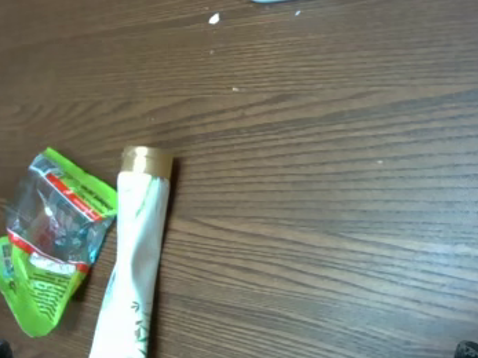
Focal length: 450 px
With pixel rows counted downward from the top edge, which has the smaller row number, the white tube or the green packet at (x=61, y=211)?
The green packet

Which direction, left or right, would you tug the white tube to get it nearer the middle of the image?
Right

In a per-half count of items, which half's total, left or right, does the white tube add to?
Left

Should someone behind the camera, looking the same way, grab the green packet at (x=61, y=211) with their left or right hand if they want to reach across their body?
Right

Suppose a robot must pull the green packet at (x=61, y=211), not push it, so it ends up further off-centre in the image. Which side of the green packet at (x=61, y=211) should the gripper hold, left or right?
Left

